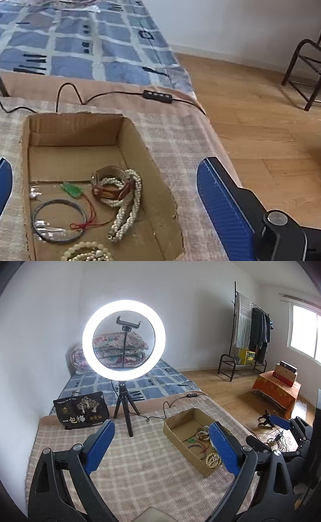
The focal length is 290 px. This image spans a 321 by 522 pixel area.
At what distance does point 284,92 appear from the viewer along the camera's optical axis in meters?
1.785

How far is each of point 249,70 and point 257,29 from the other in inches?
11.50

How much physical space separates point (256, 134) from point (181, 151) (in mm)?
876

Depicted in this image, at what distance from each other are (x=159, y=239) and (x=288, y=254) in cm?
30.6

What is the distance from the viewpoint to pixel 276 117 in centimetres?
148.4

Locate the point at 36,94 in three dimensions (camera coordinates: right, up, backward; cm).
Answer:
(-24.9, 7.0, -53.7)

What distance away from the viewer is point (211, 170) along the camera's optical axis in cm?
11.4

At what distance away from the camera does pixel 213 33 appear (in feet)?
5.896

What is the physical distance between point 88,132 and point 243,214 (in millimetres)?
395

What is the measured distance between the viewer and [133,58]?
0.846 meters

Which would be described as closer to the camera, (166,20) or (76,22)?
(76,22)

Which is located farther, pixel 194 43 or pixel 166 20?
pixel 194 43

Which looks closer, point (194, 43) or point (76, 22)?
point (76, 22)

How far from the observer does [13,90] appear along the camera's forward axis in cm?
52.3

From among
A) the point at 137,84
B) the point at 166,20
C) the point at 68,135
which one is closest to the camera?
the point at 68,135

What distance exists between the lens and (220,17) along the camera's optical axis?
1.737 meters

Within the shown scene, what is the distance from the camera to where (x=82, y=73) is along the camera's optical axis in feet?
2.243

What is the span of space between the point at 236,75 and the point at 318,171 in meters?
0.857

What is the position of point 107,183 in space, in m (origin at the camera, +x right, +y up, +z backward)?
(-0.075, -0.078, -0.410)

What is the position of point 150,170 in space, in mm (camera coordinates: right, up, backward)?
(-14, -55, -399)

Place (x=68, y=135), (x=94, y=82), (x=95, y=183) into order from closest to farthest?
(x=95, y=183) < (x=68, y=135) < (x=94, y=82)

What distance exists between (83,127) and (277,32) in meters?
1.863
